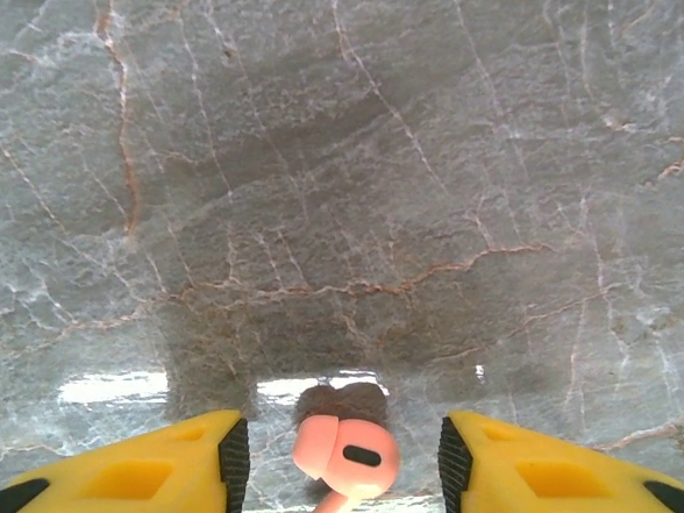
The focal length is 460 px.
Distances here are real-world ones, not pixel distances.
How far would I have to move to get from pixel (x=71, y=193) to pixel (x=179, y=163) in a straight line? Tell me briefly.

Just about 2.1 cm.

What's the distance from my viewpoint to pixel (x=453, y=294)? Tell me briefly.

Approximately 9.5 cm.

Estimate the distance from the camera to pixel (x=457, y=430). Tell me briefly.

8.0 cm from the camera.

